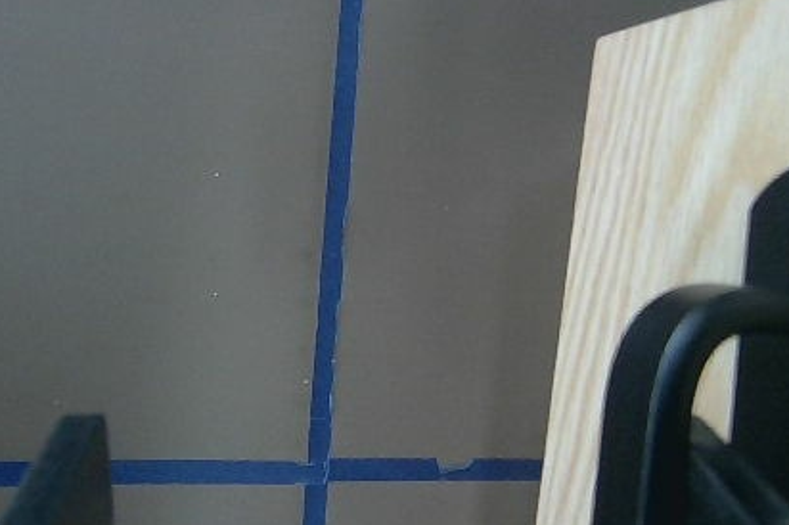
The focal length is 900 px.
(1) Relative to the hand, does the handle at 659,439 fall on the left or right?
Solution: Right.
